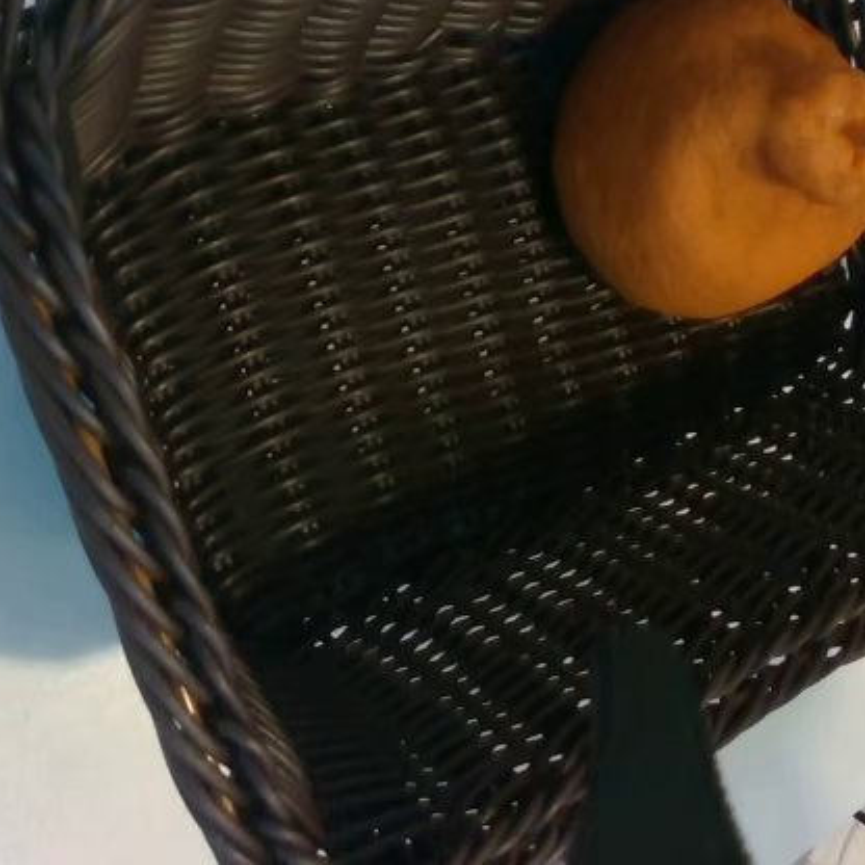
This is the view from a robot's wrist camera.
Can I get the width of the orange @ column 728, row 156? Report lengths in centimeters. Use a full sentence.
To grasp the orange @ column 728, row 156, the gripper must open about 8.0 centimeters.
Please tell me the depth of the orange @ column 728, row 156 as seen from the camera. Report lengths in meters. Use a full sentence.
The orange @ column 728, row 156 sits 0.258 meters from the camera.
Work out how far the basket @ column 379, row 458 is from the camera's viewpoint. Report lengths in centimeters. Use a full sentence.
The depth of the basket @ column 379, row 458 is 28.4 centimeters.
